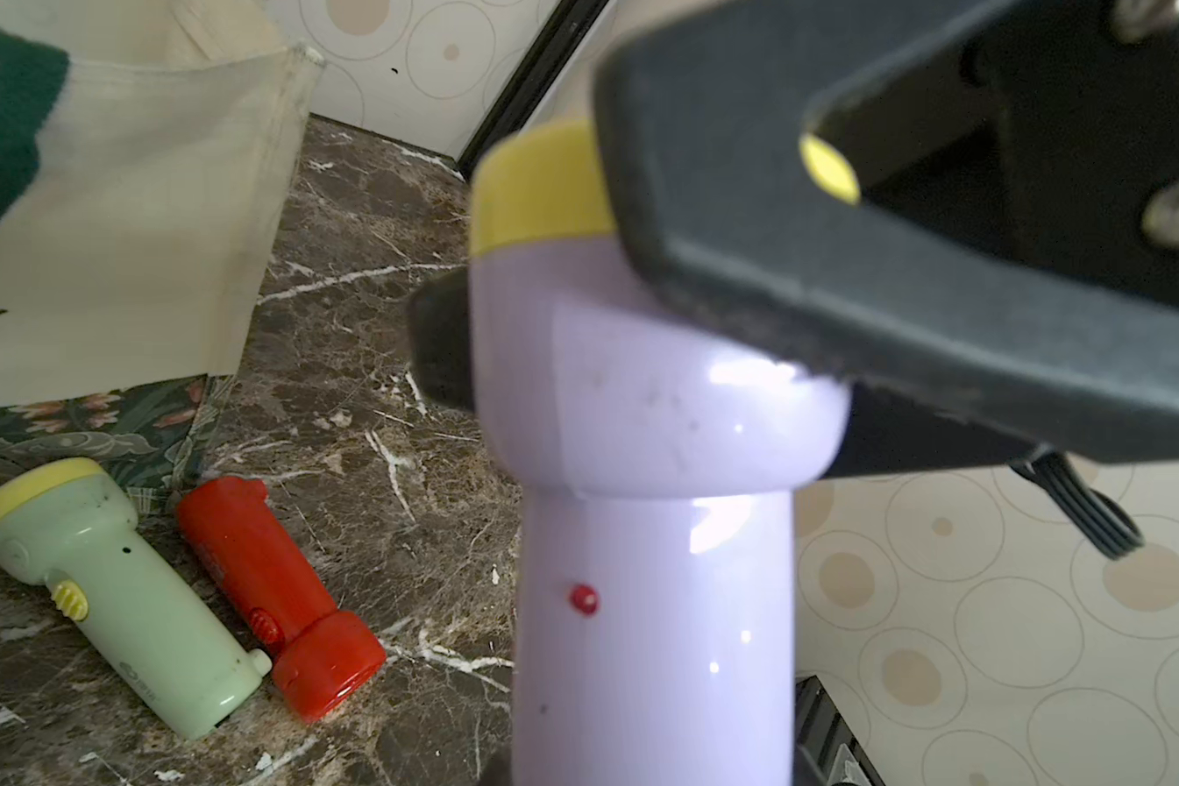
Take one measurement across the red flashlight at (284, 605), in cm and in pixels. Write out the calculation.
Actual size ≈ 12.1 cm
Edge pixels: (198, 488), (348, 693)
Size in pixels = √((348 − 198)² + (693 − 488)²) = 254 px
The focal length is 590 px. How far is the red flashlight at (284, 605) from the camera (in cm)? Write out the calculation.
Depth = focal length × actual size ÷ size in pixels = 590 × 12.1 ÷ 254 = 28.1 cm
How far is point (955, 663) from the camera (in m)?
0.596
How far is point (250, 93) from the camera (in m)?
0.172
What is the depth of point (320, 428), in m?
0.391
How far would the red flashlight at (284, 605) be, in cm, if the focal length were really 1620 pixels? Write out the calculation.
Depth = focal length × actual size ÷ size in pixels = 1620 × 12.1 ÷ 254 = 77.2 cm
